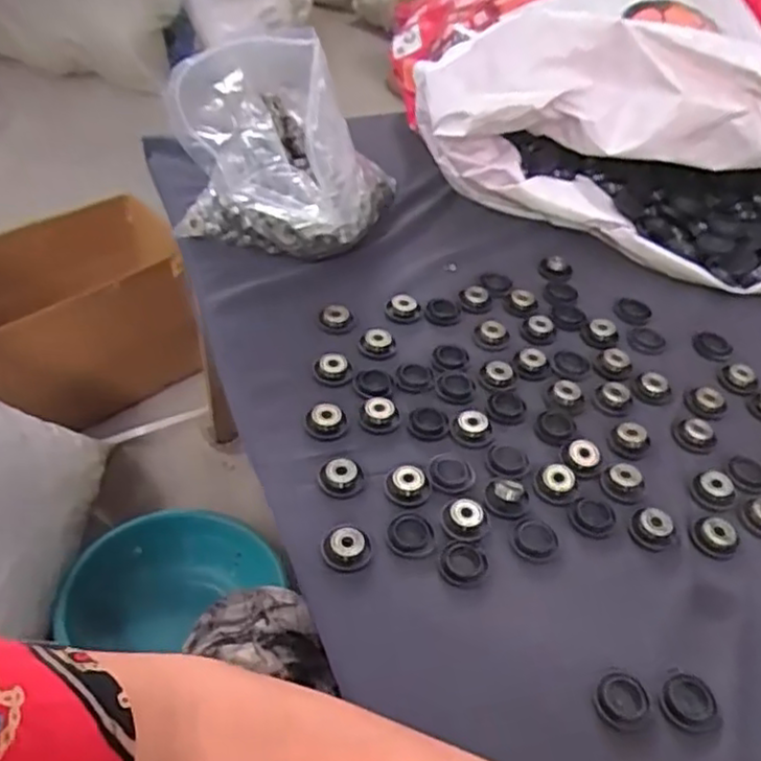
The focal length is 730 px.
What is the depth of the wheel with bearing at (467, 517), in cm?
50.1
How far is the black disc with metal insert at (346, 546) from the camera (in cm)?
48.0
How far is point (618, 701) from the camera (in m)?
0.425
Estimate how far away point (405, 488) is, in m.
0.511
